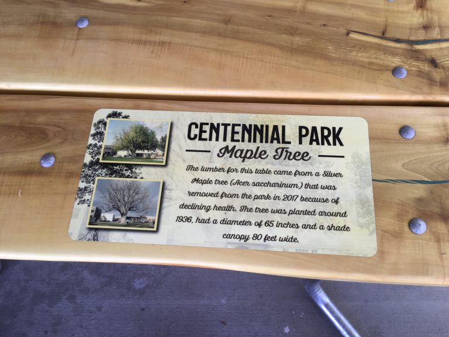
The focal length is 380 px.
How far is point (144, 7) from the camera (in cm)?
48.4
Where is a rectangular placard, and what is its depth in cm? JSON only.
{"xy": [228, 181], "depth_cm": 39.7}
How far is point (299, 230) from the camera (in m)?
0.38
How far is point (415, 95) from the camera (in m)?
0.43
